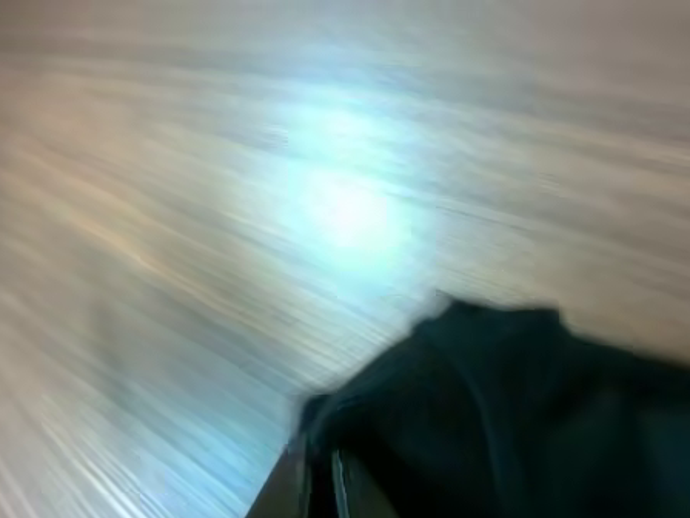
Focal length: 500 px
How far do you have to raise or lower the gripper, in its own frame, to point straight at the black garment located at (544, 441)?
Go 6.9 cm down.
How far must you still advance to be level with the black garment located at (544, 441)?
Looks like 8.0 cm.
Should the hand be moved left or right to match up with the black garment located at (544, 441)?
Pretty sure it's right.
